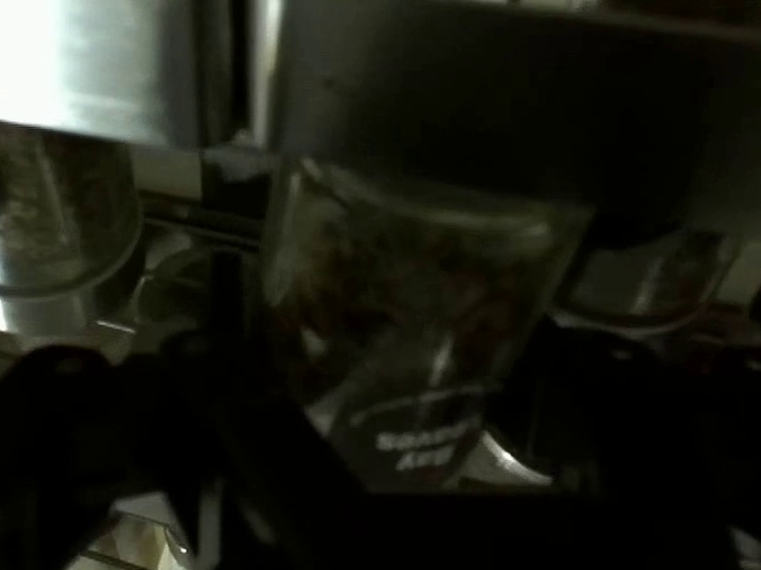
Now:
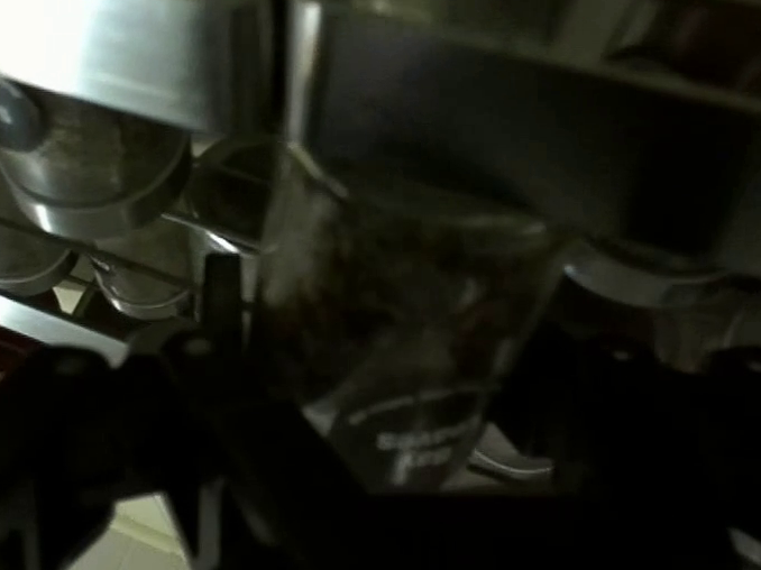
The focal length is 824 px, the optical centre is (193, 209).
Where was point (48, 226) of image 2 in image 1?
[2, 321]
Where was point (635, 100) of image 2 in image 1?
[588, 37]
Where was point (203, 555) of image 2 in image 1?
on the gripper
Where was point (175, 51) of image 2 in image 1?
[139, 50]
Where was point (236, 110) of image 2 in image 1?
[200, 115]
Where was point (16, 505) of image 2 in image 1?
on the gripper
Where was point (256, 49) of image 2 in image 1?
[219, 43]
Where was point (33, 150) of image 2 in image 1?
out of view
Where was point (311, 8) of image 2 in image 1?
out of view
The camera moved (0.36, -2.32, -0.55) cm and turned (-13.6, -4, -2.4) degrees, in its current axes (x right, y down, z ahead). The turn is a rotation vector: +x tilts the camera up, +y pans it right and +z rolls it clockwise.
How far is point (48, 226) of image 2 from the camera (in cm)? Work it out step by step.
Same point in image 1: (2, 321)
Lens distortion: small
Without the rotation = (2, 321) rotated by (13.6, 4, 2.4) degrees = (62, 117)
Parallax in y = 117 - 226 = -109 px
Pixels from centre = 117 - 209 = -92 px
Depth = (focal length * move down - pixels from centre * move ahead) / parallax = (824 * (-2.32) - (-92) * (-0.55)) / (-109) = (-1911.68 - 50.6) / (-109) = -1962.28 / (-109) = 18.0 cm
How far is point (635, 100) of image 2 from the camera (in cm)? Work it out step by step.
Same point in image 1: (588, 37)
Lens distortion: small
Without the rotation = (588, 37) rotated by (13.6, 4, 2.4) degrees = (711, -173)
Parallax in y = -173 - 100 = -273 px
Pixels from centre = -173 - 209 = -382 px
Depth = (focal length * move down - pixels from centre * move ahead) / parallax = (824 * (-2.32) - (-382) * (-0.55)) / (-273) = (-1911.68 - 210.1) / (-273) = -2121.78 / (-273) = 7.8 cm
